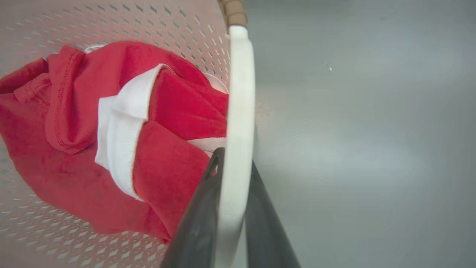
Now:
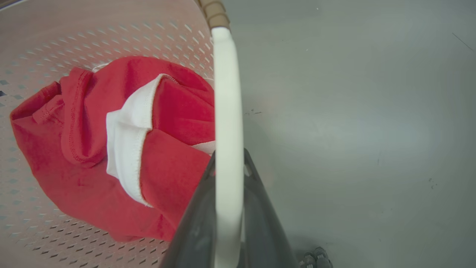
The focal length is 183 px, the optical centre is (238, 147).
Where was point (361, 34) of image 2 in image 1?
[370, 142]
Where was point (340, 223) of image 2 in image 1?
out of view
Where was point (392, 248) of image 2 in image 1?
out of view
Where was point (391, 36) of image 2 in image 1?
[416, 150]
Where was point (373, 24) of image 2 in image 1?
[390, 127]
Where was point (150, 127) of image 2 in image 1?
moved
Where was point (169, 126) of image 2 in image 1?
moved
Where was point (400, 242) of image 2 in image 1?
out of view
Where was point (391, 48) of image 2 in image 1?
[415, 171]
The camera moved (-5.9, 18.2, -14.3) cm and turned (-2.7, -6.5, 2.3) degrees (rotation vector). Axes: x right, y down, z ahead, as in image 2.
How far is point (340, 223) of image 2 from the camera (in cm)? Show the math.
Match in image 1: out of view, so can't triangulate
Depth ≈ 32.4 cm
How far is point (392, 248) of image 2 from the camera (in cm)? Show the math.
Match in image 1: out of view, so can't triangulate
Depth ≈ 30.3 cm
